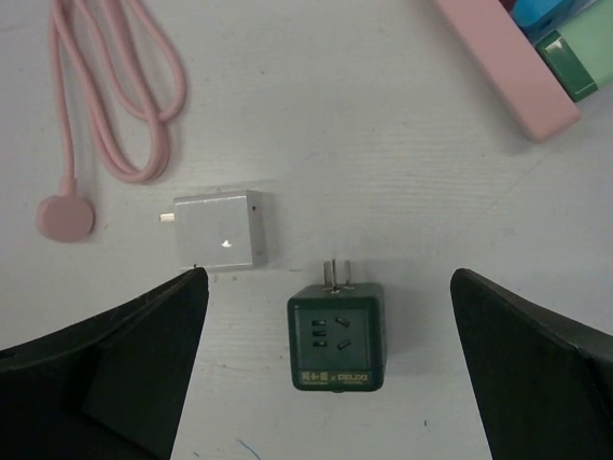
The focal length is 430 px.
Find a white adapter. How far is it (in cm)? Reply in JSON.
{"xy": [220, 232], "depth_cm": 29.0}
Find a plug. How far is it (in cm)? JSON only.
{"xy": [337, 332], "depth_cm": 24.9}
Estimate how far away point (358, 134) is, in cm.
29.9
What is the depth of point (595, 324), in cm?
27.7
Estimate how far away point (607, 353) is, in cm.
7.4
